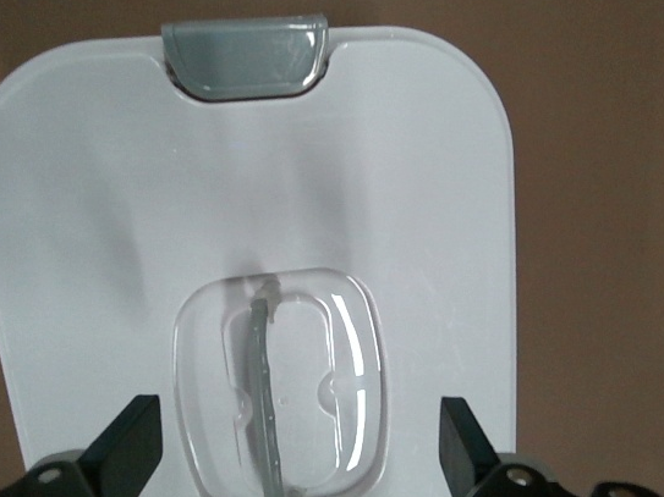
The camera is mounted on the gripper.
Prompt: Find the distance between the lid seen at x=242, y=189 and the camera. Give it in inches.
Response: 7.8 inches.

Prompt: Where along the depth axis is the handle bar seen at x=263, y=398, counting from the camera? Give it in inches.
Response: 8.6 inches.

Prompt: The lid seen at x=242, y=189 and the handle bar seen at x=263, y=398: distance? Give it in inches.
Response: 3.8 inches.

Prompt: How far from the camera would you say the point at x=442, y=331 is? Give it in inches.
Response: 9.0 inches.

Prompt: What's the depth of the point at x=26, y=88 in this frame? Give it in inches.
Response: 7.0 inches.

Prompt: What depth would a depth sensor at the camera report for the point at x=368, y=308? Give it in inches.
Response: 8.7 inches.

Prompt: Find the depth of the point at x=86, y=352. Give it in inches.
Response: 8.1 inches.

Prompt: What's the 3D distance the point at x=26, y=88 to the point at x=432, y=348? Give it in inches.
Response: 8.1 inches.

